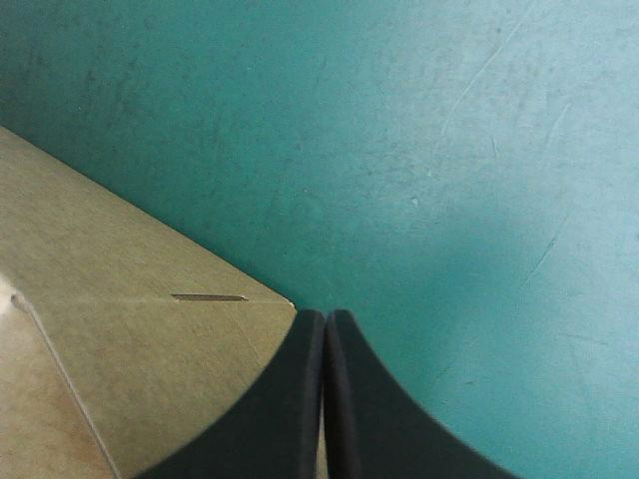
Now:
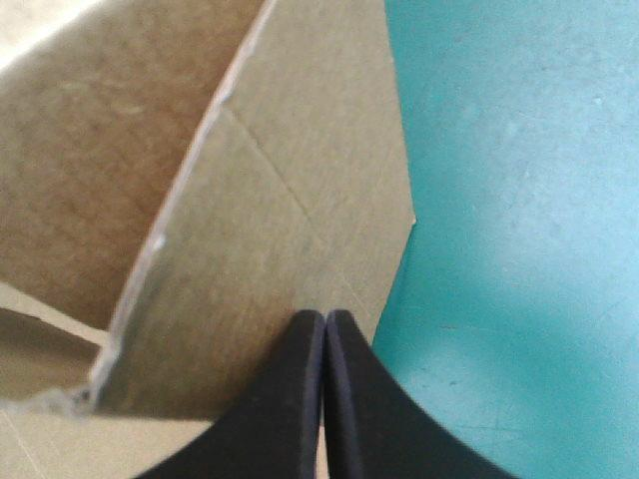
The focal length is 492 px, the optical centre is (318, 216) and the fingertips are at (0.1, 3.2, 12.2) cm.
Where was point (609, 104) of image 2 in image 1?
[423, 204]
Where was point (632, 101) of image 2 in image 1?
[441, 201]
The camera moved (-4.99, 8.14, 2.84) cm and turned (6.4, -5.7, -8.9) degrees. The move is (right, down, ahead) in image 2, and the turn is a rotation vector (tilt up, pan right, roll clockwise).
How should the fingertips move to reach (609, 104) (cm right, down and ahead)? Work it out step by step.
In image 1: (423, 204)
Lens distortion: small
Corrected for the turn = (423, 204) rotated by (-6.4, 5.7, 8.9) degrees = (472, 280)
Shift in y = 280 - 104 = 176 px
Pixels from centre = 280 - 216 = 64 px
Depth = (focal length * move down - pixels from centre * move ahead) / shift = (492 * 8.14 - 64 * 2.84) / 176 = (4004.88 - 181.76) / 176 = 3823.12 / 176 = 21.7 cm
Right of the camera = (x - centre x) * depth / focal length = (609 - 318) * 21.7 / 492 = 12.8 cm
Down from the camera = (y - centre y) * depth / focal length = (104 - 216) * 21.7 / 492 = -4.9 cm
Offset = (right, down, depth) - fingertips = (12.8, -4.9, 21.7) - (0.1, 3.2, 12.2) = (12.7, -8.1, 9.5) cm
Is that point where the fingertips would close? no
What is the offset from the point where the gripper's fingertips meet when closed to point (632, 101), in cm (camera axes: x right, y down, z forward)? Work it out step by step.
In image 1: (441, 201)
Lens distortion: small
Corrected for the turn = (441, 201) rotated by (-6.4, 5.7, 8.9) degrees = (492, 280)
Shift in y = 280 - 101 = 179 px
Pixels from centre = 280 - 216 = 64 px
Depth = (focal length * move down - pixels from centre * move ahead) / shift = (492 * 8.14 - 64 * 2.84) / 179 = (4004.88 - 181.76) / 179 = 3823.12 / 179 = 21.4 cm
Right of the camera = (x - centre x) * depth / focal length = (632 - 318) * 21.4 / 492 = 13.7 cm
Down from the camera = (y - centre y) * depth / focal length = (101 - 216) * 21.4 / 492 = -5.0 cm
Offset = (right, down, depth) - fingertips = (13.7, -5.0, 21.4) - (0.1, 3.2, 12.2) = (13.6, -8.2, 9.2) cm
Is that point where the fingertips would close? no
